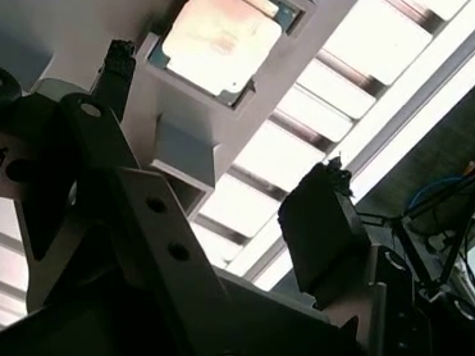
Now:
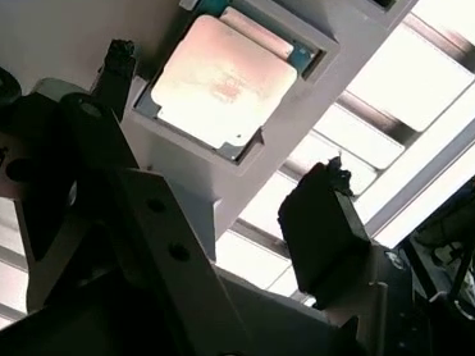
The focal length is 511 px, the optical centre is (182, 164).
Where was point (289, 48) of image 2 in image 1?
[275, 8]
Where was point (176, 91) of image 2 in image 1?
[182, 45]
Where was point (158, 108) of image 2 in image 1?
[167, 59]
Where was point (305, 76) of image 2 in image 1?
[288, 32]
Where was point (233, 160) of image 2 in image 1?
[230, 106]
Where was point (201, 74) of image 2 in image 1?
[203, 30]
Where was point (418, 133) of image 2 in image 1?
[386, 87]
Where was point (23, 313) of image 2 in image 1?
hidden
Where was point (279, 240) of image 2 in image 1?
[271, 187]
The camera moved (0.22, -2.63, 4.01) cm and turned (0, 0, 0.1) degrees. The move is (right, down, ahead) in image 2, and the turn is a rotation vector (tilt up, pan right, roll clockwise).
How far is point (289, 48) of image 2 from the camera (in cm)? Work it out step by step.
In image 1: (275, 8)
Lens distortion: small
With the camera's turn undone = (275, 8) rotated by (0, 0, -0.1) degrees = (275, 8)
Shift in y = 8 - 48 = -40 px
Pixels from centre = 8 - 164 = -156 px
Depth = (focal length * move down - pixels from centre * move ahead) / shift = (511 * (-2.63) - (-156) * 4.01) / (-40) = (-1343.93 - (-625.56)) / (-40) = -718.37 / (-40) = 18.0 cm
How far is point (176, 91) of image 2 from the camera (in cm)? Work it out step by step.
In image 1: (182, 45)
Lens distortion: small
With the camera's turn undone = (182, 45) rotated by (0, 0, -0.1) degrees = (182, 45)
Shift in y = 45 - 91 = -46 px
Pixels from centre = 45 - 164 = -119 px
Depth = (focal length * move down - pixels from centre * move ahead) / shift = (511 * (-2.63) - (-119) * 4.01) / (-46) = (-1343.93 - (-477.19)) / (-46) = -866.74 / (-46) = 18.8 cm
